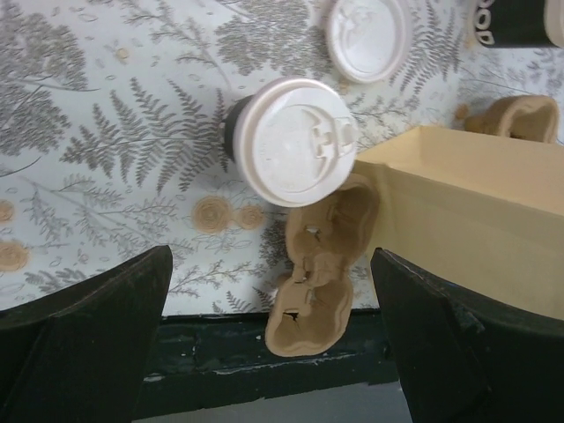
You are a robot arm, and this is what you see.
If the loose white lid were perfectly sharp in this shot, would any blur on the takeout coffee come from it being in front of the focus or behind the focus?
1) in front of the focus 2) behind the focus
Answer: 1
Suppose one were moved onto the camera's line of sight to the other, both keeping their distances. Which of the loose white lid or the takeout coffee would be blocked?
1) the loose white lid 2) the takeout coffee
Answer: 1
